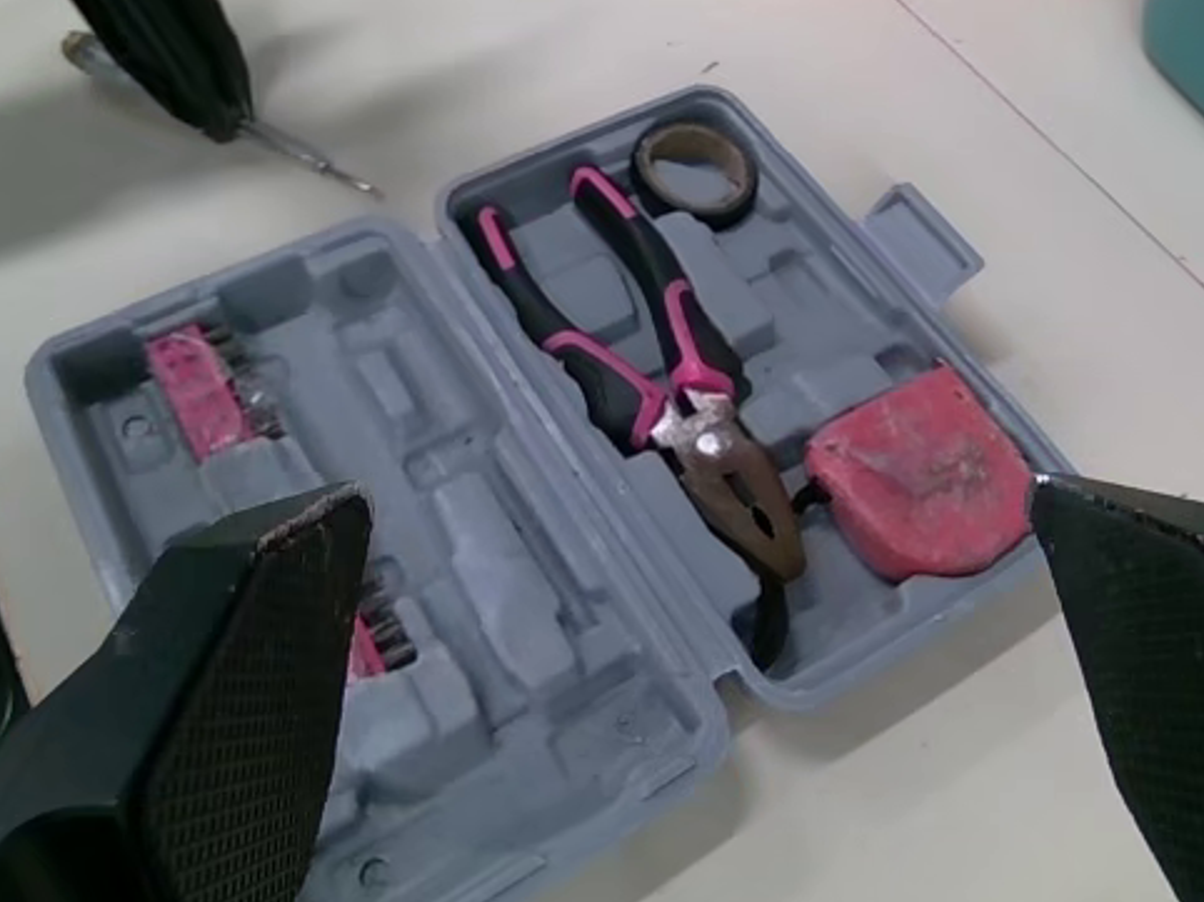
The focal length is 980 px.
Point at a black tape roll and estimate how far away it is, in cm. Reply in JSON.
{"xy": [683, 143], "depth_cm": 34.6}
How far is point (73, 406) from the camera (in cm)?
28.2
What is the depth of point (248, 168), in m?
0.350
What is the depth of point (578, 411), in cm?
28.8
